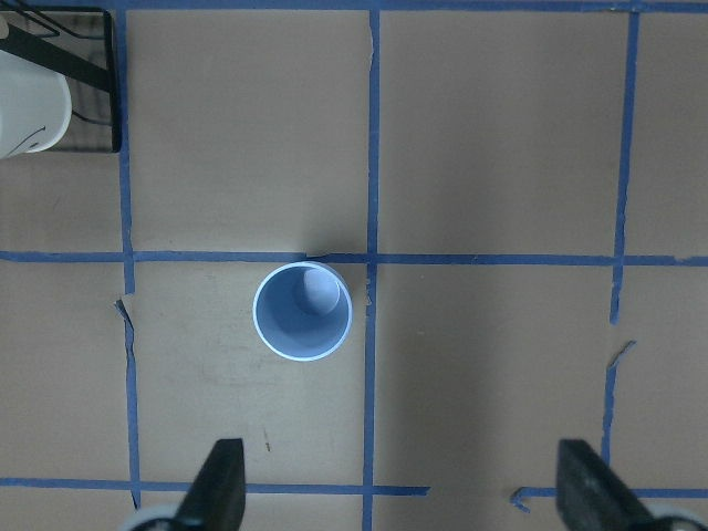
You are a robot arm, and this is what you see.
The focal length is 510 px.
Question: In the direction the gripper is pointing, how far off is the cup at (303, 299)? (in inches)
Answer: ~13.7 in.

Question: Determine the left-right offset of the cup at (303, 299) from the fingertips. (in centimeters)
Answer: Left: 6.8 cm.

